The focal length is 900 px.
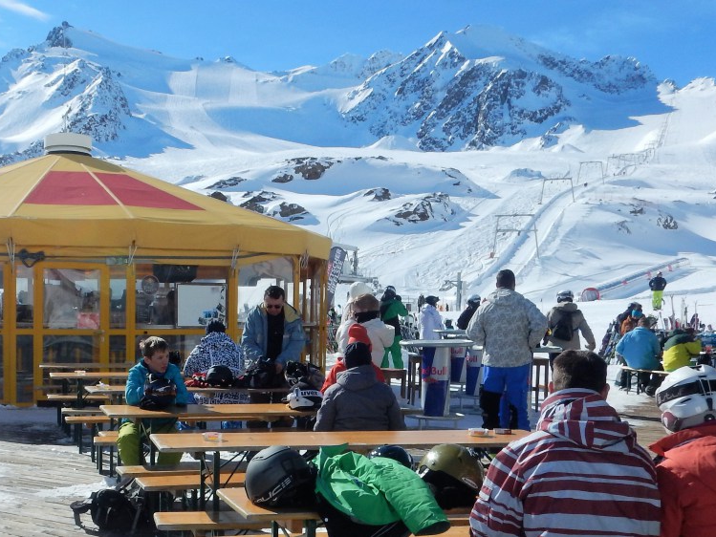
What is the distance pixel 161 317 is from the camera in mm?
9931

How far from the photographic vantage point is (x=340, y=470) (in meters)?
3.26

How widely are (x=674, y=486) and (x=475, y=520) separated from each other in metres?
0.57

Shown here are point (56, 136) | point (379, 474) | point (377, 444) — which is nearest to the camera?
point (379, 474)

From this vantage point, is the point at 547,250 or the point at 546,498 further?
the point at 547,250

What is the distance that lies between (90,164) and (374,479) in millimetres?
9663

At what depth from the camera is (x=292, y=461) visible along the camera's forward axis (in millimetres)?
3297

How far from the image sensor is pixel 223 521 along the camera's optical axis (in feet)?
12.5

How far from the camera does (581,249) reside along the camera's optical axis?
45.5 meters

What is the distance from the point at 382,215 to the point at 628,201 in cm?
1640

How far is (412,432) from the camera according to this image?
456 centimetres

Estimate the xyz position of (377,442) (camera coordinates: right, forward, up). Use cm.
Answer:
(9, 418, -81)

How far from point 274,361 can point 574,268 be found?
118 feet

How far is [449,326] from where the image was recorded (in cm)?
1770

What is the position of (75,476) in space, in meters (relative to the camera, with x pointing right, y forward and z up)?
(-1.97, 6.28, -1.45)

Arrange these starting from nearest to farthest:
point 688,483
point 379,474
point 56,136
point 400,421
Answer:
point 688,483
point 379,474
point 400,421
point 56,136

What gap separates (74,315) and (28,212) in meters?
1.20

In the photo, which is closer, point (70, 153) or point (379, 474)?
point (379, 474)

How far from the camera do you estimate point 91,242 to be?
923 centimetres

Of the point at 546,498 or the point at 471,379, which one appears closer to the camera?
the point at 546,498

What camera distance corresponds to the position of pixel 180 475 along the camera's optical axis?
4.74m

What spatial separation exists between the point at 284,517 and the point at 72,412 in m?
4.81

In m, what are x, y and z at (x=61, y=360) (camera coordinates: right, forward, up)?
(-3.18, 9.64, -0.99)
